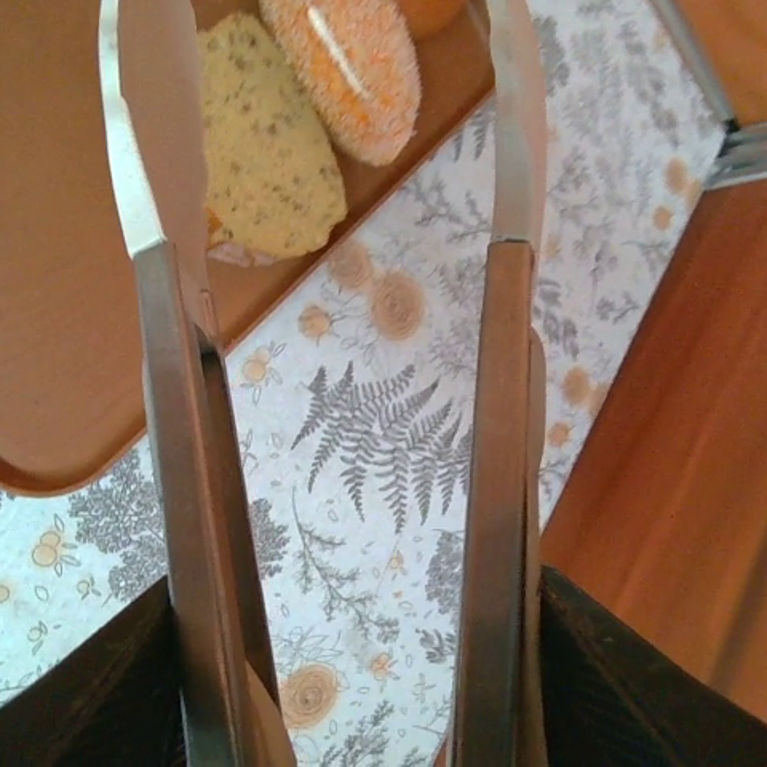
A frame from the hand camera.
Will a move to the left bring the gripper farther from the fake bread @ (x=275, y=192)? (Y/N)
Answer:
N
Is the sugared oval roll @ (x=350, y=51) more than 140 millimeters distant from the gripper fingertips along a straight line? (Y/N)
Answer:
Y
vertically in the picture, does the fake bread @ (x=275, y=192) go down or up to reach the sugared oval roll @ (x=350, y=51)?
Answer:
up
